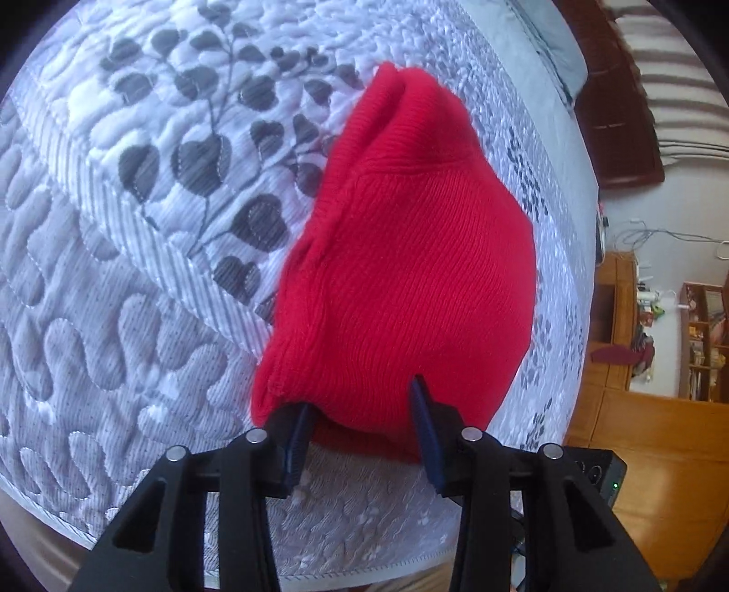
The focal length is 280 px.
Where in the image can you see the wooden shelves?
[702, 337]

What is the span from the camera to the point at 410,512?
0.685 feet

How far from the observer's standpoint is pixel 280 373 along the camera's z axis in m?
0.099

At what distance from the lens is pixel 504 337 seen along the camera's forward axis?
19.4 centimetres

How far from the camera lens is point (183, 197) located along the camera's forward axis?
0.088 metres

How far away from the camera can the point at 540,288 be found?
40.6 cm

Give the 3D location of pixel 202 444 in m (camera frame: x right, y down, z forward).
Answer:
(-0.071, 0.059, 0.097)

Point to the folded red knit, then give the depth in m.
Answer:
(410, 283), 0.137 m

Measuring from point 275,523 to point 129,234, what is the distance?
162mm

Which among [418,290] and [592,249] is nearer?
[418,290]

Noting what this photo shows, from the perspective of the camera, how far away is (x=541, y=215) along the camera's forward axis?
0.425 meters

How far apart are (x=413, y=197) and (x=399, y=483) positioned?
205 mm

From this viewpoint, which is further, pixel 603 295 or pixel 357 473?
pixel 603 295

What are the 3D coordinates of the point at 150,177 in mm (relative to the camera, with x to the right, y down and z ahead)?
(-83, -52, 76)

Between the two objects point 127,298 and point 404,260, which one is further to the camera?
point 404,260

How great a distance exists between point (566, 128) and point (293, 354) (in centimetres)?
118.8

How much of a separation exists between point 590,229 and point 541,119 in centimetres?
64.7

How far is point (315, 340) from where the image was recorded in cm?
10.6

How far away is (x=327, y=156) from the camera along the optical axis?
0.136 metres
